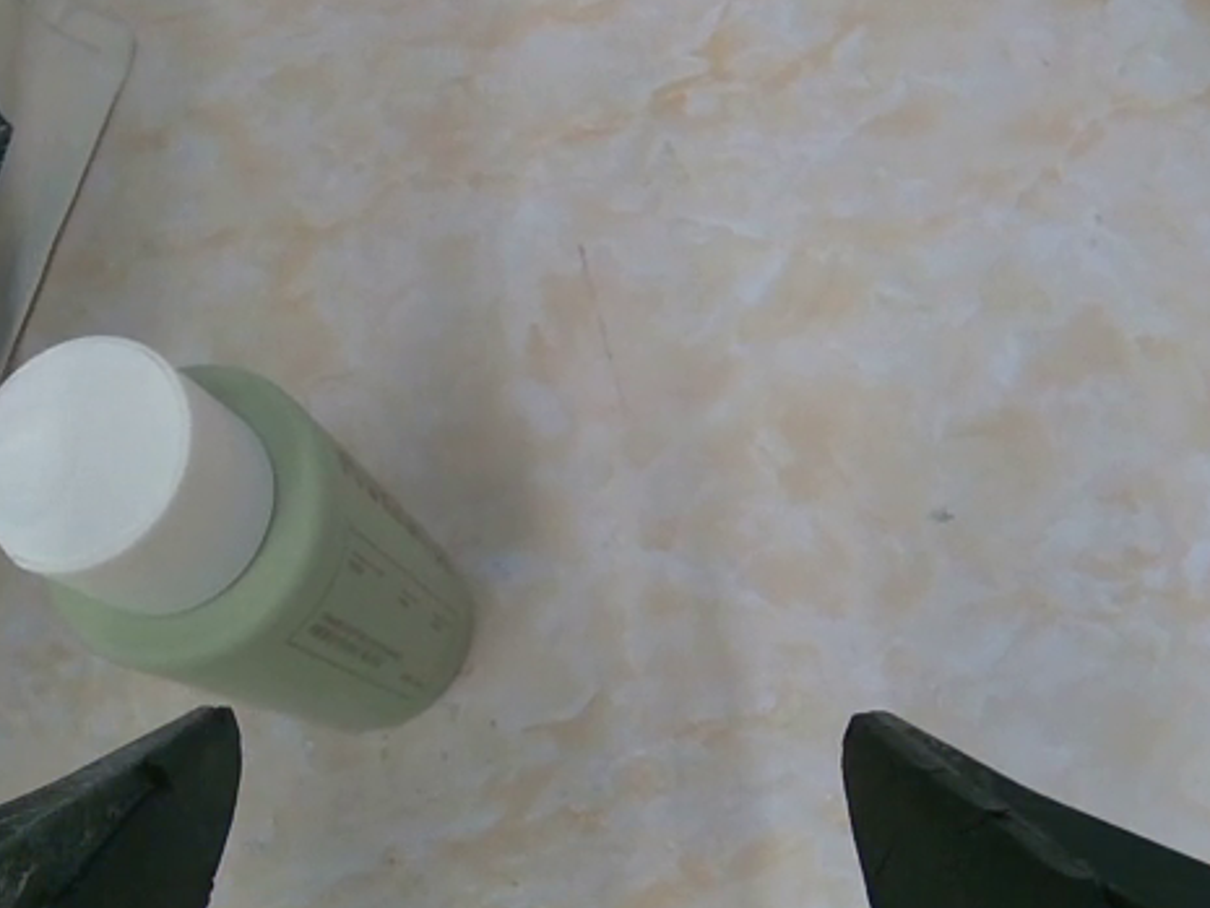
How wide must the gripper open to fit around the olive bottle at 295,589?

Probably around 2.6 in.

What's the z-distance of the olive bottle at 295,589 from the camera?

Depth: 8.2 in.

